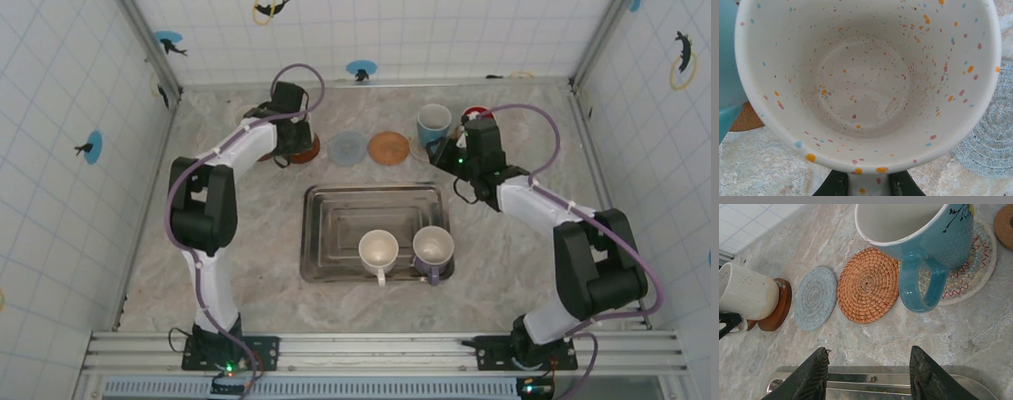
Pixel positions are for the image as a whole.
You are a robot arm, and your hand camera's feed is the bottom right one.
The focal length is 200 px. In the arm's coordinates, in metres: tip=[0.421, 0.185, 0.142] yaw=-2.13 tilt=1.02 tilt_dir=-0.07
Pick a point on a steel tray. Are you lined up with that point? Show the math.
Steel tray: pixel (879, 398)
Where the gripper would land if lowered vertically: (954, 362)
Error right in the image ~ -0.085 m
Error up in the image ~ -0.037 m
Image right, in the arm's axes = (cos(yaw), sin(yaw)) = (cos(-2.13), sin(-2.13)) = (-0.531, -0.848)
Image up, in the arm's axes = (-sin(yaw), cos(yaw)) = (0.848, -0.531)
Move = error right * image right + error up * image up = -0.085 * (-0.531, -0.848) + (-0.037) * (0.848, -0.531) = (0.014, 0.092) m
New position = tip + move = (0.421, 0.185) + (0.014, 0.092) = (0.435, 0.277) m
Length of the move = sqrt(0.014**2 + 0.092**2) = 0.093 m
Lined up (within 0.02 m)? 0.093 >= 0.02, so no
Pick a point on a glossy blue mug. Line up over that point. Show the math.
Glossy blue mug: pixel (925, 215)
Where the gripper would land if lowered vertically: (954, 362)
Error right in the image ~ 0.009 m, after correcting for the viewing angle (in raw pixels, the point is left of the landing spot)
Error up in the image ~ 0.132 m
Image right, in the arm's axes = (cos(yaw), sin(yaw)) = (cos(-2.13), sin(-2.13)) = (-0.531, -0.848)
Image up, in the arm's axes = (-sin(yaw), cos(yaw)) = (0.848, -0.531)
Move = error right * image right + error up * image up = 0.009 * (-0.531, -0.848) + 0.132 * (0.848, -0.531) = (0.107, -0.078) m
New position = tip + move = (0.421, 0.185) + (0.107, -0.078) = (0.528, 0.107) m
Length of the move = sqrt(0.107**2 + (-0.078)**2) = 0.132 m
Lined up to begin with (within 0.02 m)? 0.132 >= 0.02, so no
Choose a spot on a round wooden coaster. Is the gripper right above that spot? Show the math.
Round wooden coaster: pixel (781, 306)
Where the gripper would land if lowered vertically: (954, 362)
Error right in the image ~ -0.291 m
Error up in the image ~ 0.101 m
Image right, in the arm's axes = (cos(yaw), sin(yaw)) = (cos(-2.13), sin(-2.13)) = (-0.531, -0.848)
Image up, in the arm's axes = (-sin(yaw), cos(yaw)) = (0.848, -0.531)
Move = error right * image right + error up * image up = -0.291 * (-0.531, -0.848) + 0.101 * (0.848, -0.531) = (0.240, 0.193) m
New position = tip + move = (0.421, 0.185) + (0.240, 0.193) = (0.661, 0.378) m
Length of the move = sqrt(0.240**2 + 0.193**2) = 0.308 m
Lined up (within 0.02 m)? 0.308 >= 0.02, so no
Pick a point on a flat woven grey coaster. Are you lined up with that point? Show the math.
Flat woven grey coaster: pixel (816, 297)
Where the gripper would land if lowered vertically: (954, 362)
Error right in the image ~ -0.198 m
Error up in the image ~ 0.101 m
Image right, in the arm's axes = (cos(yaw), sin(yaw)) = (cos(-2.13), sin(-2.13)) = (-0.531, -0.848)
Image up, in the arm's axes = (-sin(yaw), cos(yaw)) = (0.848, -0.531)
Move = error right * image right + error up * image up = -0.198 * (-0.531, -0.848) + 0.101 * (0.848, -0.531) = (0.191, 0.114) m
New position = tip + move = (0.421, 0.185) + (0.191, 0.114) = (0.612, 0.299) m
Length of the move = sqrt(0.191**2 + 0.114**2) = 0.222 m
Lined up (within 0.02 m)? 0.222 >= 0.02, so no
